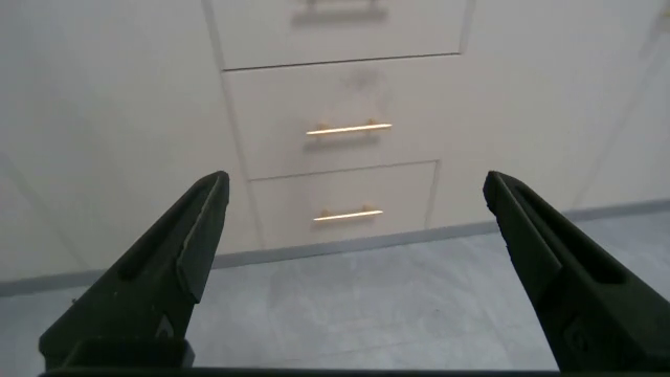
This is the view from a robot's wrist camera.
Q1. The brass handle seen at (369,211) — depth, in inches? Digits only.
A1. 32.0

Q2. What's the real length of the pale drawer seen at (399,92), longest dimension, in inches? Digits only.
A2. 16.5

Q3. What's the distance from my viewpoint to the pale drawer seen at (399,92), in inches? Digits only.
A3. 24.5

